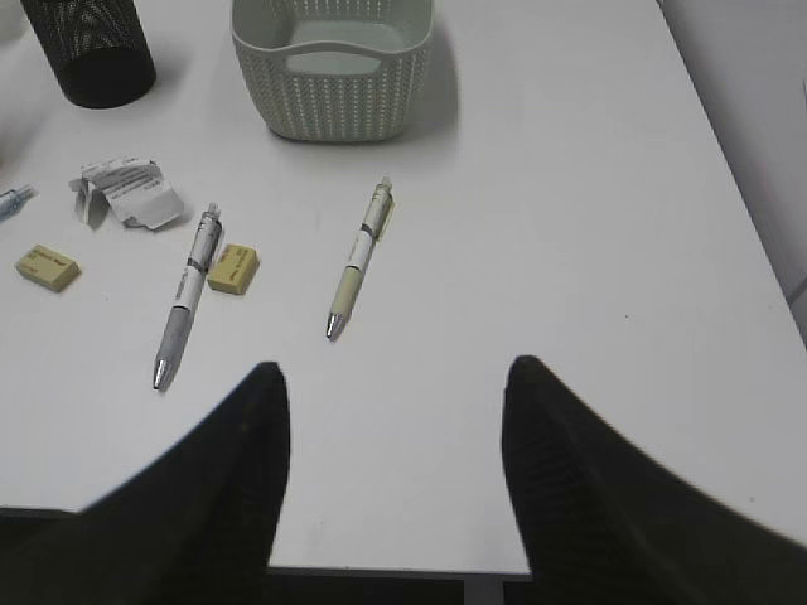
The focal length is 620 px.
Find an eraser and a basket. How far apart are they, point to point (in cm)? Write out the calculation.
Eraser: at (43, 265), depth ≈ 40.0 cm
Basket: at (334, 69), depth ≈ 46.0 cm
Gap in the image plane ≈ 23.2 cm
Depth gap = 46.0 − 40.0 = 6.0 cm
Straight-line distance = √(gap in the image plane² + depth gap²) = √(23.2² + 6.0²) = 24.0 cm
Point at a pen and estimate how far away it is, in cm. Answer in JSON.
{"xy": [180, 320], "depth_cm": 38.1}
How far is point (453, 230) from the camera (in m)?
0.446
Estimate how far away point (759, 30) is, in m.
0.516
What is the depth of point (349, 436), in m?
0.349
